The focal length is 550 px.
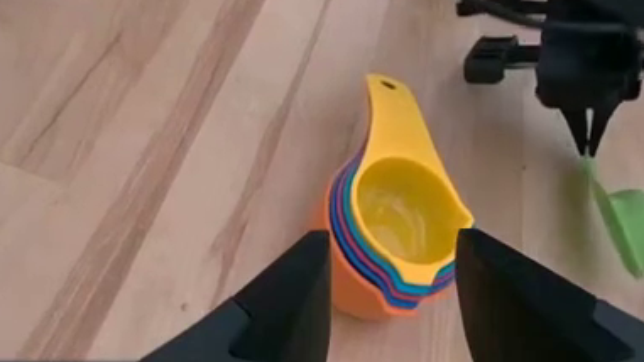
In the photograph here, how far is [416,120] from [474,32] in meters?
0.212

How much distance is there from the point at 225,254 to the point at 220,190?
0.039 m

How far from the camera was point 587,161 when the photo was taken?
0.445 meters

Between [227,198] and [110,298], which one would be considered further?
[227,198]

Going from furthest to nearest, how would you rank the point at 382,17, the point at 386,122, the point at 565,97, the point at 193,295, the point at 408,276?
the point at 382,17, the point at 565,97, the point at 386,122, the point at 193,295, the point at 408,276

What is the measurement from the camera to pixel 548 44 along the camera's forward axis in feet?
1.106

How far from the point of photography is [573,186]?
0.429 metres

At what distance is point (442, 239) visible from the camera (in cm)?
28.5

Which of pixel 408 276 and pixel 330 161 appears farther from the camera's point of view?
pixel 330 161

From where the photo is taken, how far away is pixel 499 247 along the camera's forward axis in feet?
0.311

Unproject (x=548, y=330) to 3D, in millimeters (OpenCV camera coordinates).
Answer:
(28, 18, 68)

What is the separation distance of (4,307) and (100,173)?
7.9 centimetres

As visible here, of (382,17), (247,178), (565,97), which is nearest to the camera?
(247,178)

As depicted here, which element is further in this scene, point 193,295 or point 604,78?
point 604,78

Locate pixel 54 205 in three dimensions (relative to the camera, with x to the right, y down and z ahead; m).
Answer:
(-0.132, 0.012, 0.275)

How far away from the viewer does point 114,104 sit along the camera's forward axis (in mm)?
316

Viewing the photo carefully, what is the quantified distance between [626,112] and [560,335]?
1.722ft

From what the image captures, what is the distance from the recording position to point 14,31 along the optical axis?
1.033 ft

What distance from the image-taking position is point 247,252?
301 mm

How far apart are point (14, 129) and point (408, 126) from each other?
0.690ft

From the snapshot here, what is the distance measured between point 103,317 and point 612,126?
0.451 m

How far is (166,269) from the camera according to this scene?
28.0cm

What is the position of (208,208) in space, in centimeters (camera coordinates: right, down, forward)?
(-6.2, 1.5, 30.5)
